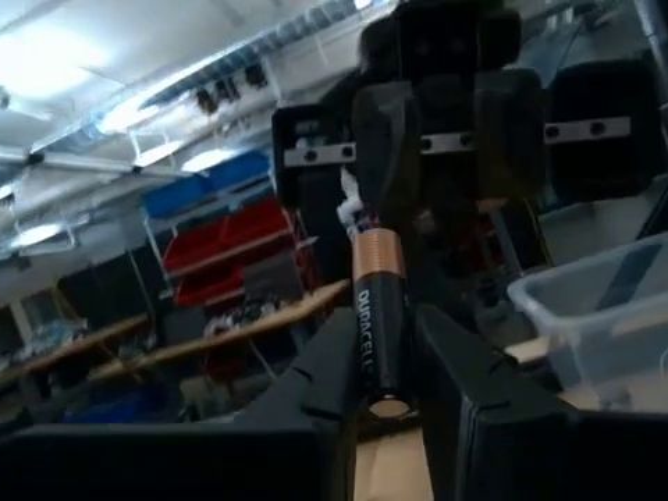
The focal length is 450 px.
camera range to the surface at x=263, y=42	3.61 meters.
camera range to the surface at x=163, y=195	3.56 meters.
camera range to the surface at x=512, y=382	0.07 meters.
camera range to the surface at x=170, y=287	3.58 meters.
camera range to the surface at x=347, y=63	3.97 meters.
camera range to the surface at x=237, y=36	3.58 meters.
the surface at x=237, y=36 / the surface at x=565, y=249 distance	3.20 meters.
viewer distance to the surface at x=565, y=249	3.75 meters.
